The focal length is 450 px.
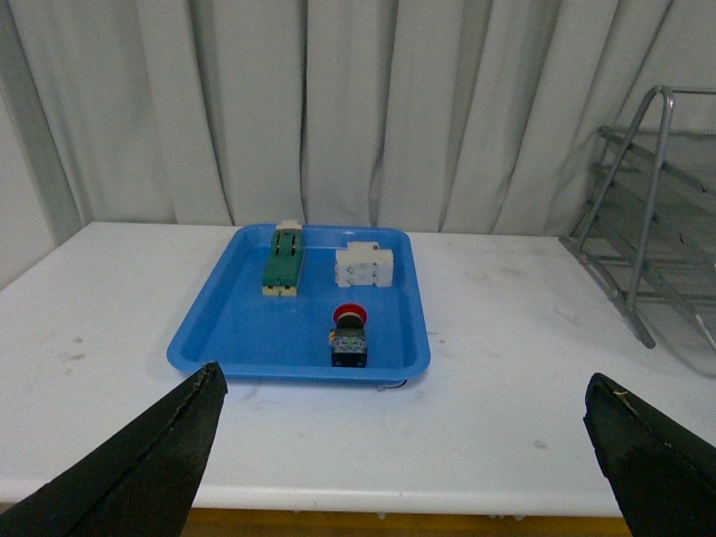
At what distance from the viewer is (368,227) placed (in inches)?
27.47

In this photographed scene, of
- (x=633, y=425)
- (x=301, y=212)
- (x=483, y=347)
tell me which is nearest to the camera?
(x=633, y=425)

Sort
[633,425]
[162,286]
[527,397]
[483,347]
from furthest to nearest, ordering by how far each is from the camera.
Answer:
[162,286], [483,347], [527,397], [633,425]

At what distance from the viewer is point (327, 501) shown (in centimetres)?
35.0

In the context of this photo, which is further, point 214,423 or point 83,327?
point 83,327

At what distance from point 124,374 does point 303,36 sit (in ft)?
1.501

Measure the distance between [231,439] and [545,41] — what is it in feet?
1.998

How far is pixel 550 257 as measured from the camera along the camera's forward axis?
694 millimetres

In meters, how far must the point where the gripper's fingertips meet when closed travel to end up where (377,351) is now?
0.397

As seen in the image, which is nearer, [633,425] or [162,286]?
[633,425]

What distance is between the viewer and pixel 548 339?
0.523 m

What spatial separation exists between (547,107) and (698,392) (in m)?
0.395

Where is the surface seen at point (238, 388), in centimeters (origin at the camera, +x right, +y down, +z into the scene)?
(-11.7, 11.2, 44.0)

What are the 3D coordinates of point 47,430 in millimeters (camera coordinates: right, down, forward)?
(-277, 139, 395)

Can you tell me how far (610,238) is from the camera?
630mm

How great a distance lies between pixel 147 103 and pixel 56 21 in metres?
0.133

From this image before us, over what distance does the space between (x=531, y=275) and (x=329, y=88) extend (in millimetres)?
387

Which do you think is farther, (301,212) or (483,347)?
(301,212)

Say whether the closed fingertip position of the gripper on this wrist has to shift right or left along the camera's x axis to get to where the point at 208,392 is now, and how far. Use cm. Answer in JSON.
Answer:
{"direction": "left", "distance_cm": 3.9}

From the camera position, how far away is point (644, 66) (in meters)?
0.593

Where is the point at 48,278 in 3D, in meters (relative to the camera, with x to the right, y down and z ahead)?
(-0.422, 0.004, 0.605)

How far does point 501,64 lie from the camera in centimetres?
58.9

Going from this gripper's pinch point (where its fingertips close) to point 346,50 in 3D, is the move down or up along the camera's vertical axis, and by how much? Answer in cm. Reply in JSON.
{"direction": "up", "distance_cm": 31.0}

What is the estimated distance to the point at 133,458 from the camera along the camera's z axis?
0.228ft

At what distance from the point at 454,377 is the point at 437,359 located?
1.18 inches

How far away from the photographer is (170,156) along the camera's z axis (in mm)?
651

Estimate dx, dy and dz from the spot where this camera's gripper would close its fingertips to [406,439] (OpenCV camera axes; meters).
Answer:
(0.035, 0.125, 0.295)
